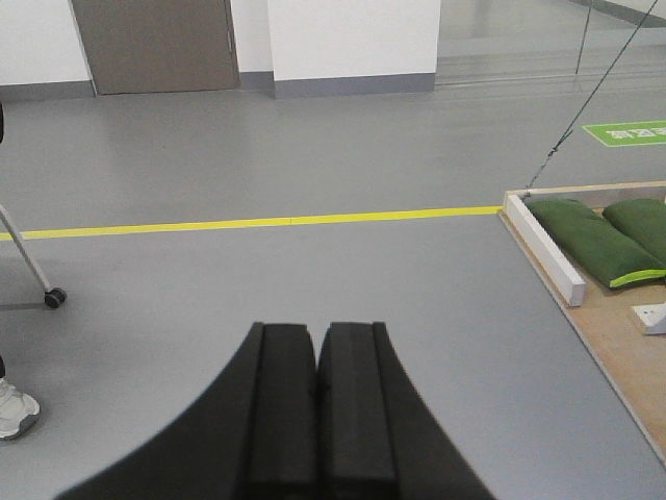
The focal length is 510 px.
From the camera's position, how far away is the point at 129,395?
1260mm

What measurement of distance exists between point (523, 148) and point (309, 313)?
143.4cm

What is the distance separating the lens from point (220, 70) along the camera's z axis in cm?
331.4

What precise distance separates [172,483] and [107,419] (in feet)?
4.20

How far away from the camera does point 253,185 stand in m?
2.18

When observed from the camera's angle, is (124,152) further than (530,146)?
Yes

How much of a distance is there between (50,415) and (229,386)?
4.408 feet

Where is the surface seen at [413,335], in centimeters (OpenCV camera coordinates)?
(24.6, 28.9, 136.5)

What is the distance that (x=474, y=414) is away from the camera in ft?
3.77

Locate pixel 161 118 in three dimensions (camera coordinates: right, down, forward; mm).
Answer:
(-914, -625, 2981)

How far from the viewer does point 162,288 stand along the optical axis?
1.61 meters

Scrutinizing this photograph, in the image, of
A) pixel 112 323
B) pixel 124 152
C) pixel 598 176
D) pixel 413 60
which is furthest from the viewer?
pixel 413 60

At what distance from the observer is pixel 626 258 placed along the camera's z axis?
1.43 metres

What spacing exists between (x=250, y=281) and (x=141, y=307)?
32.9 centimetres

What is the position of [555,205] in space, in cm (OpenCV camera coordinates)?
(77.5, -6.9, 171.1)

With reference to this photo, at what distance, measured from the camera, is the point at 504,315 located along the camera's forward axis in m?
1.42

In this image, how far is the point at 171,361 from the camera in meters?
1.34

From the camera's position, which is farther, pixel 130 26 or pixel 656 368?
pixel 130 26

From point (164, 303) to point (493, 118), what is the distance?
1950mm

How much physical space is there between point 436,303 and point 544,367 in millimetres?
326

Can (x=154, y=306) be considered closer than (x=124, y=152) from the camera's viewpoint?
Yes

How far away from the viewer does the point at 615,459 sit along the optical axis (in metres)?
1.04

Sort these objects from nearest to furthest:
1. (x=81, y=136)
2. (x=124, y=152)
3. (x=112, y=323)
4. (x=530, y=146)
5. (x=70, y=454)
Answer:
(x=70, y=454) < (x=112, y=323) < (x=530, y=146) < (x=124, y=152) < (x=81, y=136)
